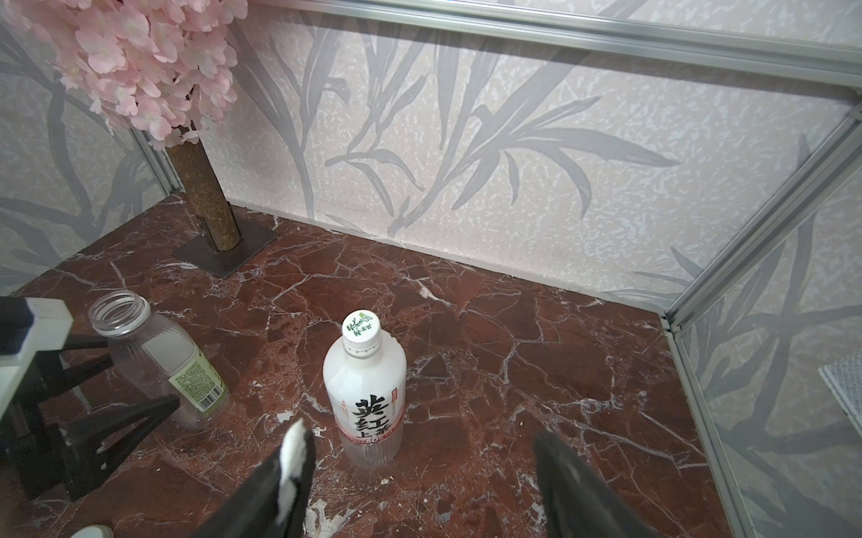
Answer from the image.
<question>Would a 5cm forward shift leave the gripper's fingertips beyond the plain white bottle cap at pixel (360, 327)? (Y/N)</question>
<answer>N</answer>
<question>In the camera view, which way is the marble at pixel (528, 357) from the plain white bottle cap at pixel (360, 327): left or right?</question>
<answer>right</answer>
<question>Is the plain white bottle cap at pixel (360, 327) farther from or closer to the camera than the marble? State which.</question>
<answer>closer</answer>
